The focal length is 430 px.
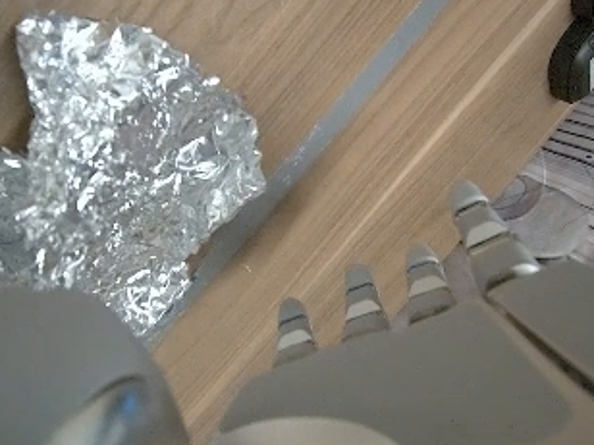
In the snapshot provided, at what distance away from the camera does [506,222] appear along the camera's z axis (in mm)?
475

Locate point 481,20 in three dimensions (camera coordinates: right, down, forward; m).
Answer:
(0.132, -0.133, 0.307)

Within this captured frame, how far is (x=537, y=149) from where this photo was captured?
0.485 meters

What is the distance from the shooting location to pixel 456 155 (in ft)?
1.258

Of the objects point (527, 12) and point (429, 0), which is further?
point (527, 12)

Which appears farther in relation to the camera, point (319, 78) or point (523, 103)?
point (523, 103)

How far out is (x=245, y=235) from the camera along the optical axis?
0.278m

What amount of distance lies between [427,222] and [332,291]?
0.385 feet

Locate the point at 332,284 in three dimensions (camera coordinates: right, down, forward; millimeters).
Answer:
(31, 49, 372)

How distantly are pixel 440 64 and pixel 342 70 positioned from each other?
0.308 ft

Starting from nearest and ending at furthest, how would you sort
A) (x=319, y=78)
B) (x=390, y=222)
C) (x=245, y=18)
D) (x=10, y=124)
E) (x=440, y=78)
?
1. (x=10, y=124)
2. (x=245, y=18)
3. (x=319, y=78)
4. (x=440, y=78)
5. (x=390, y=222)

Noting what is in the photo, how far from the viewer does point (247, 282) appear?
30.3 cm

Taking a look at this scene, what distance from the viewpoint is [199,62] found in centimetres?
20.1

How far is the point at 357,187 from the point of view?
1.057 feet

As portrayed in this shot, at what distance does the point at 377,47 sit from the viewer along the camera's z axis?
26.2cm

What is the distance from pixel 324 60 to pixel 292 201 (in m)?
0.086

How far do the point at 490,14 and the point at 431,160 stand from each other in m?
0.108

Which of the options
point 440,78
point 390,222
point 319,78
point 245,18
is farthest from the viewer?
point 390,222

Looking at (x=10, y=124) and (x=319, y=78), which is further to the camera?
(x=319, y=78)

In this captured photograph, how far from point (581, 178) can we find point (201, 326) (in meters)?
0.415

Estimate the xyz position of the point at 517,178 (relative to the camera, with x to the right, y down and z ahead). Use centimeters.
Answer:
(25.7, -4.7, 49.5)

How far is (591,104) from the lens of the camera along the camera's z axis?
489 mm

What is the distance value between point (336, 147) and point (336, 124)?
0.052ft
